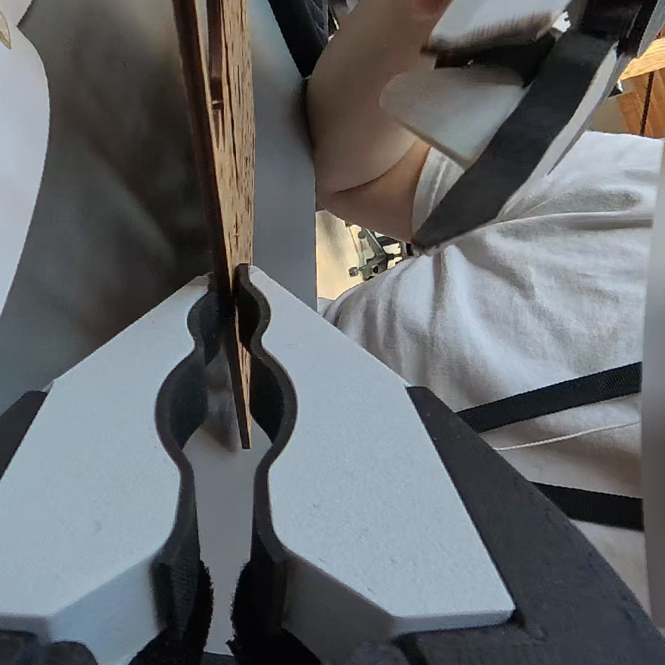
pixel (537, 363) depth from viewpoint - 35.9cm.
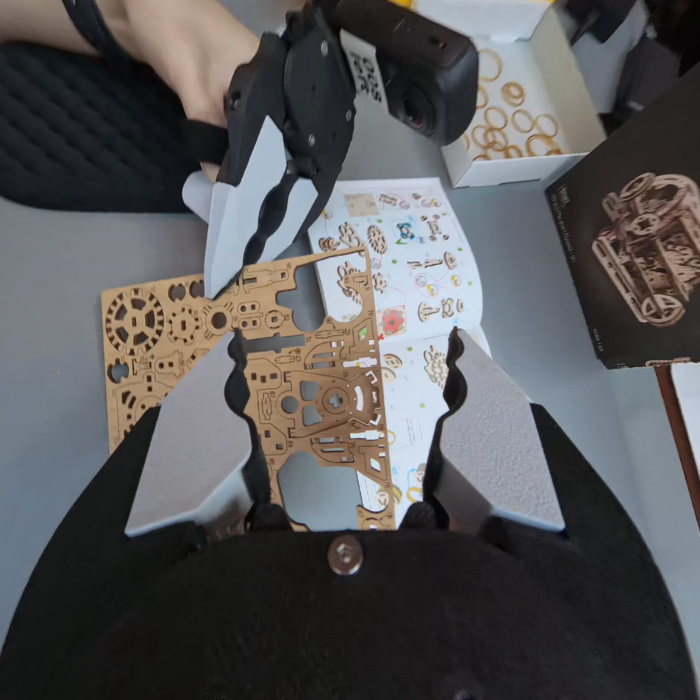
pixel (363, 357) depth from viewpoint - 16.0cm.
